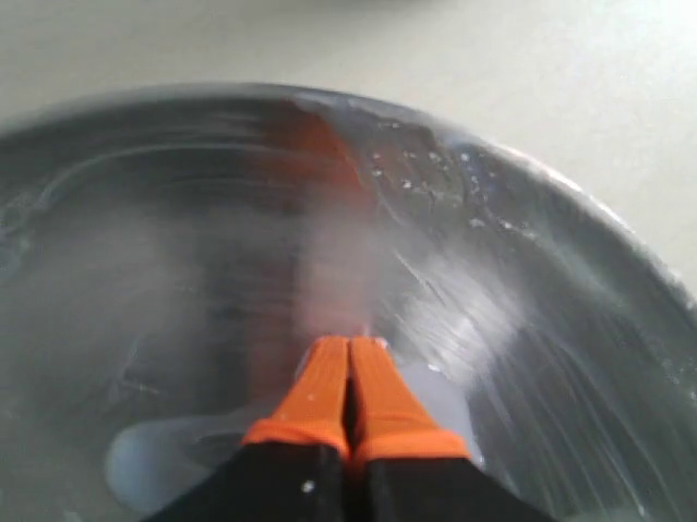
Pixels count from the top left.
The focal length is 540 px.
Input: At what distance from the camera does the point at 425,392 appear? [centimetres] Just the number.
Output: 12.8
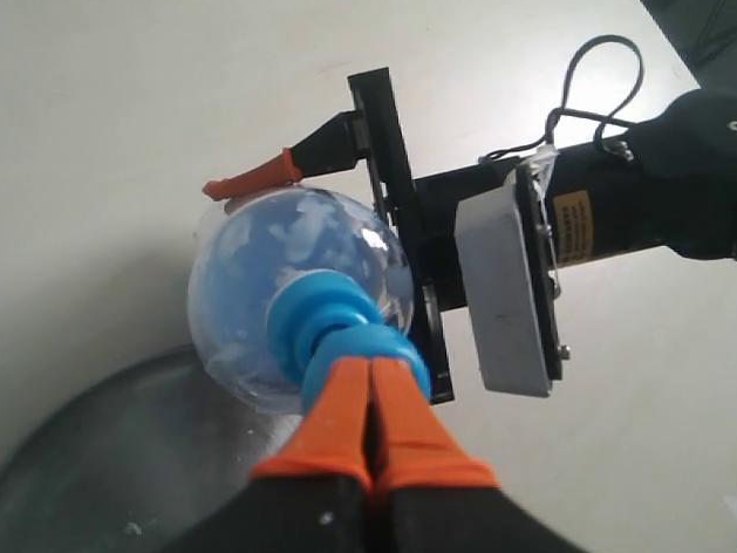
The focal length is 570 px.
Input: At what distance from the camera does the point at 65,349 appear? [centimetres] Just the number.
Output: 32.2
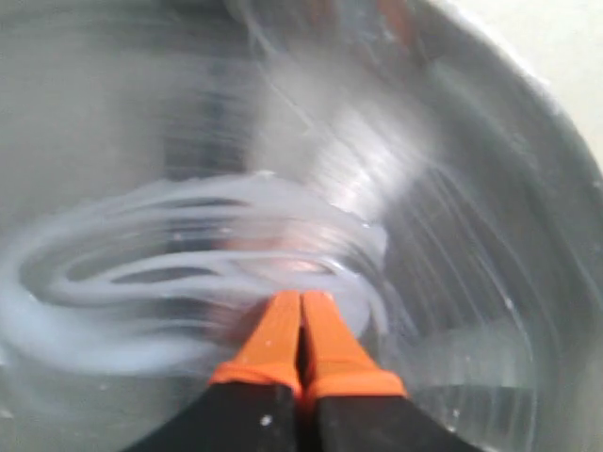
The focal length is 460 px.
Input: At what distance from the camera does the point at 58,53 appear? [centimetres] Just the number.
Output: 9.2
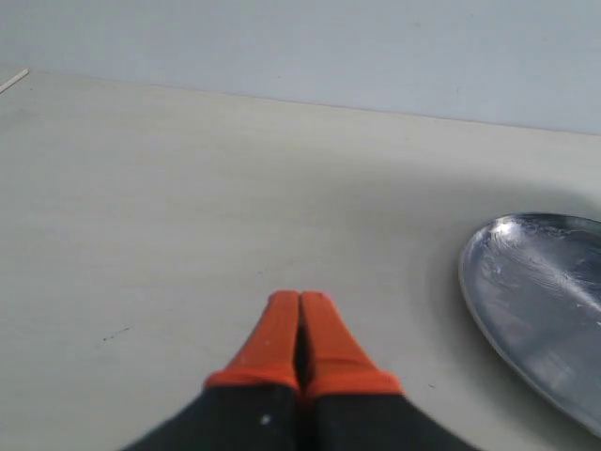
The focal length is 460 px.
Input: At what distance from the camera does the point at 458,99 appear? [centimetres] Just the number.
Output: 66.2
